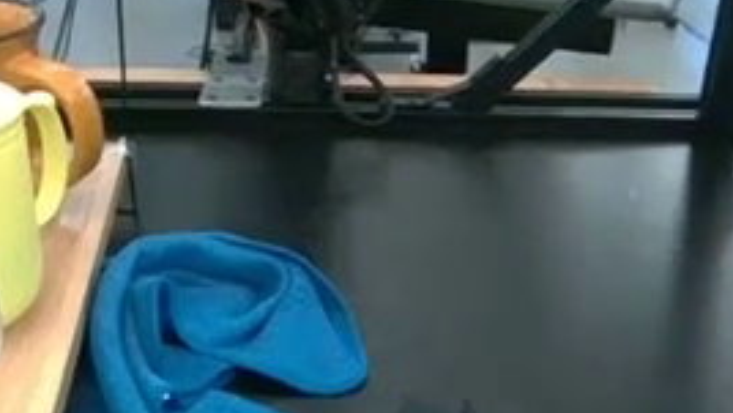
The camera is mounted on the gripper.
Input: Find the depth of pixel x=367, y=233.
[1] 27.4cm
[2] 55.6cm
Output: 2
Input: Of pixel x=521, y=340 and pixel x=373, y=160, which sits deeper in the scene?
[1] pixel x=373, y=160
[2] pixel x=521, y=340
Output: 1
Input: Find the distance between pixel x=545, y=274 and pixel x=504, y=324.
[1] 6.3cm
[2] 2.9cm
Output: 1
